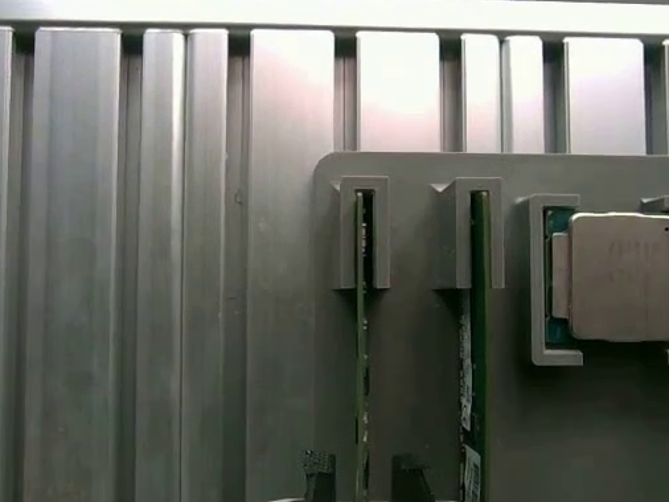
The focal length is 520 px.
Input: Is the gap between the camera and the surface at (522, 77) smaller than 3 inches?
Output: no
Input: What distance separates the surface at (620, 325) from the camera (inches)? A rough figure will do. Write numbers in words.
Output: seven inches
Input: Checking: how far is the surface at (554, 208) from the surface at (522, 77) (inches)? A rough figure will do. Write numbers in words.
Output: two inches
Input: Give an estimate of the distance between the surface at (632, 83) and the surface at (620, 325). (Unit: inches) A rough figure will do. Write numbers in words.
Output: four inches
